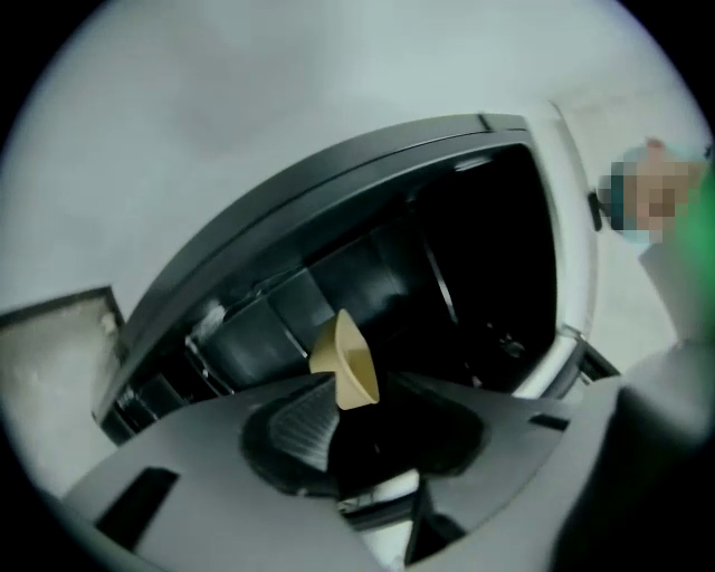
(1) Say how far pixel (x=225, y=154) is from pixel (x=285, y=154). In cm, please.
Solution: about 15.3 centimeters
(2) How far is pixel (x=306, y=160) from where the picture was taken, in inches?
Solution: about 12.8 inches
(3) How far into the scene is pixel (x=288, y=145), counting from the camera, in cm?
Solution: about 30.8 centimeters
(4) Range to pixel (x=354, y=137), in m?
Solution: about 0.333 meters
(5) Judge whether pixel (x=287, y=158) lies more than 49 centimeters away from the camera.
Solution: no
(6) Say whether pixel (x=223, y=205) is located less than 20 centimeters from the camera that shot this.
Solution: no
